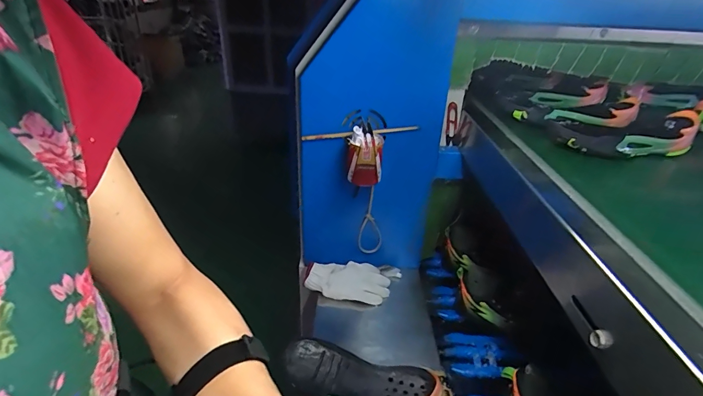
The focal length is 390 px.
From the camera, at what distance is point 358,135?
716 millimetres

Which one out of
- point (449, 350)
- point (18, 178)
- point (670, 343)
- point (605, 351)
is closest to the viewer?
point (18, 178)

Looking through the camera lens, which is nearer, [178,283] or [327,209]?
[178,283]

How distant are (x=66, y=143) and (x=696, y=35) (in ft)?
3.154

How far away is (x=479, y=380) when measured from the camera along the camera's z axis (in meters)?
0.718

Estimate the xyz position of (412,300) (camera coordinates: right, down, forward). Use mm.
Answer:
(138, 232, 874)

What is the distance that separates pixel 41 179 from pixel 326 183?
2.153ft

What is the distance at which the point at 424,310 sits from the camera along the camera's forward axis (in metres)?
0.860

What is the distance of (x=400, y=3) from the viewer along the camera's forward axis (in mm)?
726

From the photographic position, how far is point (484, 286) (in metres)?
0.780

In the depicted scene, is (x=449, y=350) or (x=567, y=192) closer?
(x=567, y=192)

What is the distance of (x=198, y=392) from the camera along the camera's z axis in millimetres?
302

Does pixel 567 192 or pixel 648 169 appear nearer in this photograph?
pixel 567 192

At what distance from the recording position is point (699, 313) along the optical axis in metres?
0.304

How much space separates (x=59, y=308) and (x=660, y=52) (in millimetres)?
922

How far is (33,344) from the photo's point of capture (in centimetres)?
16.7

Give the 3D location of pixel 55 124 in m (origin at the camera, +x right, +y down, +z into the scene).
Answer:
(-0.149, -0.037, 0.194)

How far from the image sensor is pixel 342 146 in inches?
30.30

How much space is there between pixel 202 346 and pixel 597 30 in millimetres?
805

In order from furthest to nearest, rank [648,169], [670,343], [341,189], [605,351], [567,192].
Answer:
1. [341,189]
2. [648,169]
3. [567,192]
4. [605,351]
5. [670,343]

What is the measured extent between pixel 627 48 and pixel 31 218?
0.891 m

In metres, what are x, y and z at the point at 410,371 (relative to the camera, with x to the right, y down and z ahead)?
(0.098, 0.289, 0.643)

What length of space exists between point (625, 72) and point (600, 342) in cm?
60.7
